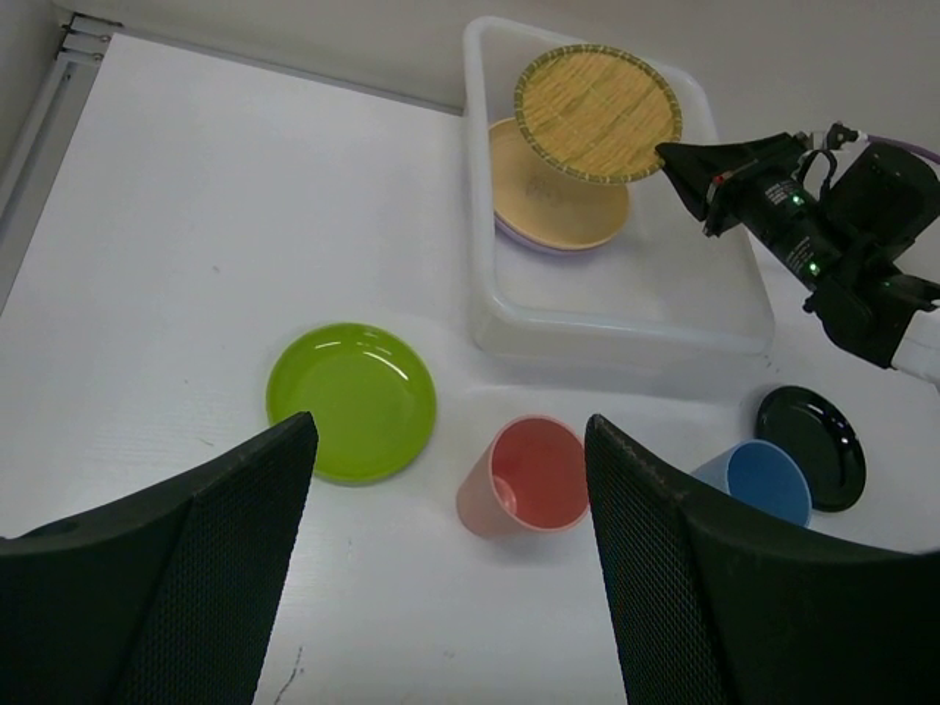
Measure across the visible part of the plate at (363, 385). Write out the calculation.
Real size ≈ 15.1 cm
Edges: (300, 338), (408, 463)
Size in pixels = sqrt((408 - 300)^2 + (463 - 338)^2) = 165 px
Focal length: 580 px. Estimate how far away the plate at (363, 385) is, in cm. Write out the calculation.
Distance from the camera = focal length * real size / size in pixels = 580 * 15.1 / 165 = 53.1 cm
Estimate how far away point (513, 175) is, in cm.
69.5
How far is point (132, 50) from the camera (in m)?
0.625
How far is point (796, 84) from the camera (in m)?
0.727
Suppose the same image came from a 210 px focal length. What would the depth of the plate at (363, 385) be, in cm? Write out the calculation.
Distance from the camera = focal length * real size / size in pixels = 210 * 15.1 / 165 = 19.2 cm
